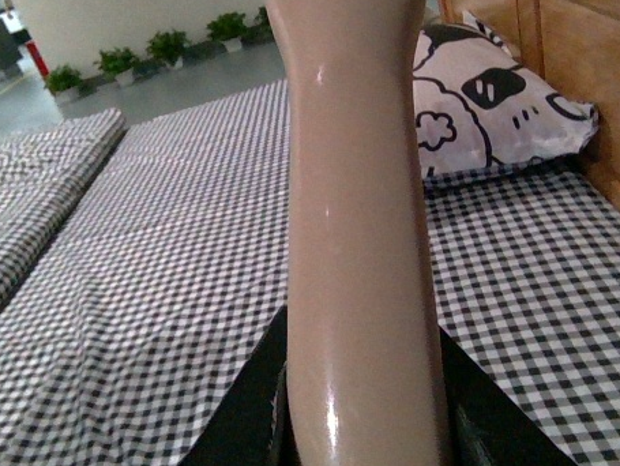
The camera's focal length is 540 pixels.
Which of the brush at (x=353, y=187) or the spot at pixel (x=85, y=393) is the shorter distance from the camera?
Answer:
The brush at (x=353, y=187).
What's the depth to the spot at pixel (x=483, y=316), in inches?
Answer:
Approximately 24.9 in.
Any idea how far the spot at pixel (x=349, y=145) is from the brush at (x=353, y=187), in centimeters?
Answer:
Approximately 0.8 cm.
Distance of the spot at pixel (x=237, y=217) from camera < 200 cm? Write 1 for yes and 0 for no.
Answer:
1
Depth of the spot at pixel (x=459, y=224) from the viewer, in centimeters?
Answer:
Approximately 79.1 cm.
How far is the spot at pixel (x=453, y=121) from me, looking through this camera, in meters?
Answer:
Approximately 0.793 m.
